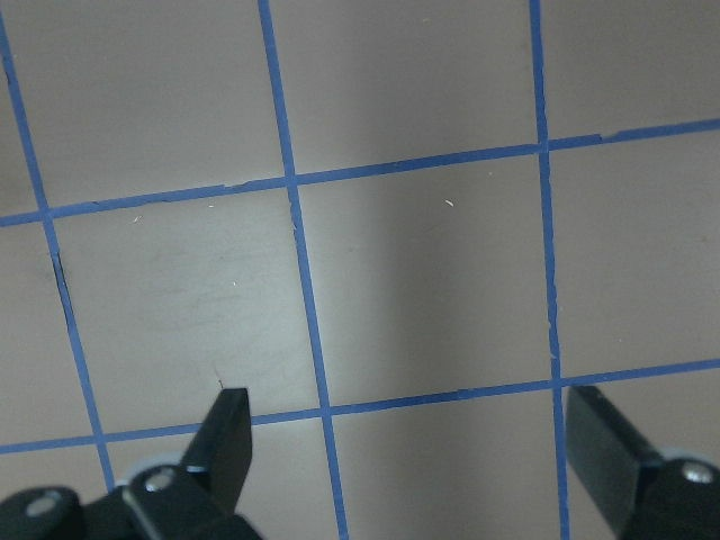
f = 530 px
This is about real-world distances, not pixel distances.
Q1. So how far is point (559,55) from point (523,29)? Round it.
A1. Just about 4 cm.

Q2. How far back from the lens is point (236,110)? Round it.
A2. It's about 49 cm away.

Q3. camera to point (559,55) distance pls
Round it.
A3. Estimated at 48 cm.

Q4. Where along the depth axis is point (156,298), counting from the camera? Round it.
A4. About 52 cm.

Q5. How distant is point (236,110) from point (156,298)? Round it.
A5. I'd say 20 cm.

Q6. Tell me the distance between the camera and point (280,275). Round it.
A6. Around 52 cm.

Q7. how far point (280,275) from point (298,344)
Round it.
A7. They're about 7 cm apart.

